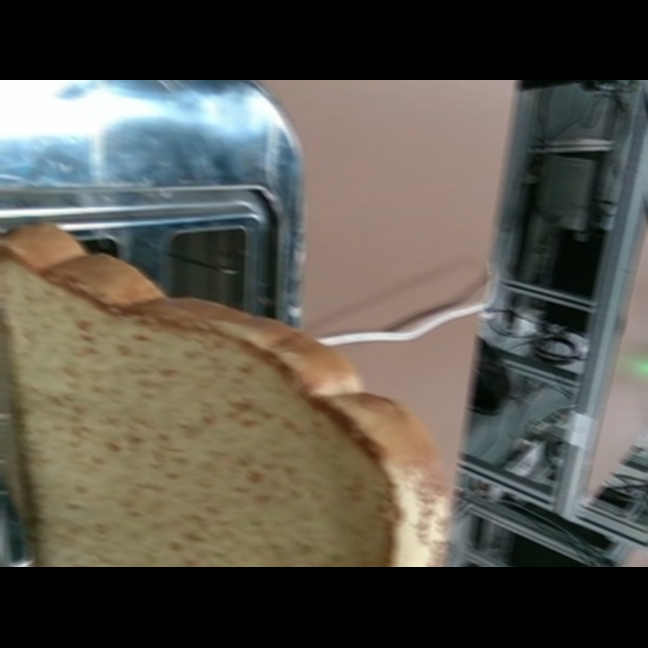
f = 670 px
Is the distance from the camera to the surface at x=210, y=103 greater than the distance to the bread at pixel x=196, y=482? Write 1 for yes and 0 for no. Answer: 1
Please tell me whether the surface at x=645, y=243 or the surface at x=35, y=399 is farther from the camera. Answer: The surface at x=645, y=243
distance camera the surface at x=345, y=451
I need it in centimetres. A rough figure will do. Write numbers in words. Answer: Fifteen centimetres
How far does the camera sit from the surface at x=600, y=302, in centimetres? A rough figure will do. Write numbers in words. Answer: One hundred thirty-four centimetres
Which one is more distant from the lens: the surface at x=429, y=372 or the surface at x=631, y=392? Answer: The surface at x=631, y=392
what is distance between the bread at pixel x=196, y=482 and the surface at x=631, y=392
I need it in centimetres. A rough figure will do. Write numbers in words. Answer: One hundred sixty-two centimetres
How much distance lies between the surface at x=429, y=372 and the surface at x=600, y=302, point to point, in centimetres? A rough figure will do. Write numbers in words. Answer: Seventy-six centimetres
